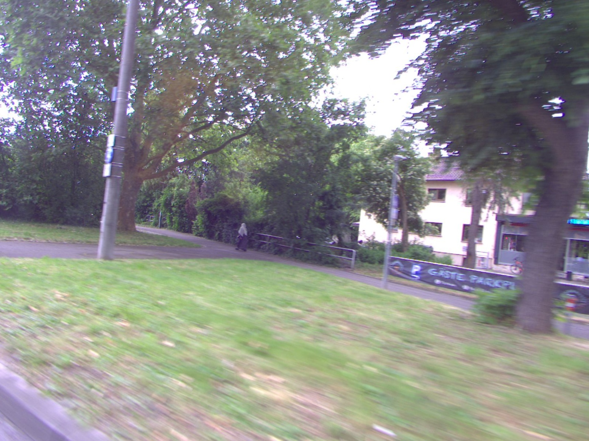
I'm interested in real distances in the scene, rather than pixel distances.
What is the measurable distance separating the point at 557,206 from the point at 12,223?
750 inches

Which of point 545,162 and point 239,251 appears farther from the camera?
point 239,251

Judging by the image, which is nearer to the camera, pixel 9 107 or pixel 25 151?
pixel 25 151

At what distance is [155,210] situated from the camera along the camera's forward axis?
33205 millimetres

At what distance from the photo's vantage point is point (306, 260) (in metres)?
19.3

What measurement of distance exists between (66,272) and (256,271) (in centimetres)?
523

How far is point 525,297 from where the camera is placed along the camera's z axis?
287 inches

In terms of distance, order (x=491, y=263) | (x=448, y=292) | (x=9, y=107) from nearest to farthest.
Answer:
(x=448, y=292) < (x=9, y=107) < (x=491, y=263)

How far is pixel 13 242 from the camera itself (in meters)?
10.9

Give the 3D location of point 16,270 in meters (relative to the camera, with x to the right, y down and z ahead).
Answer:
(-4.62, 0.80, 5.81)

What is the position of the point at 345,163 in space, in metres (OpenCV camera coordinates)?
(2.84, -3.06, 20.47)

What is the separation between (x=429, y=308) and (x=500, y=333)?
206 centimetres

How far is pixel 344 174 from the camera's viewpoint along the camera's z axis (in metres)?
21.0

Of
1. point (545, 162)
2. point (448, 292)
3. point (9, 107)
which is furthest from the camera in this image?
point (9, 107)

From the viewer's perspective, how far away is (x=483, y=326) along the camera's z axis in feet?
23.9

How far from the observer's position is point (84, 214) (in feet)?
62.0

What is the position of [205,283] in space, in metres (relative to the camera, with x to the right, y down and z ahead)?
(-1.84, 1.26, 7.41)

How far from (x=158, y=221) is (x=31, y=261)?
2701cm

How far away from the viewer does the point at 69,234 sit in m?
14.5

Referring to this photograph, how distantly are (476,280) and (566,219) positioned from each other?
672 centimetres

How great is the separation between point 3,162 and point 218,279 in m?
15.4

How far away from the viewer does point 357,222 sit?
134 ft
